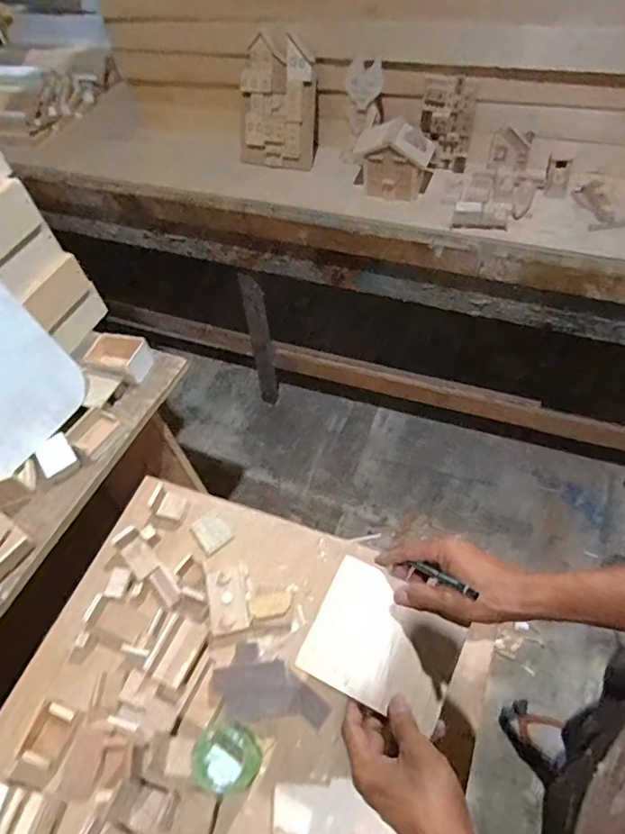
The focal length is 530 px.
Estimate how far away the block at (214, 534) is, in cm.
73.8
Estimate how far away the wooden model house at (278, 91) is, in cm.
126.3
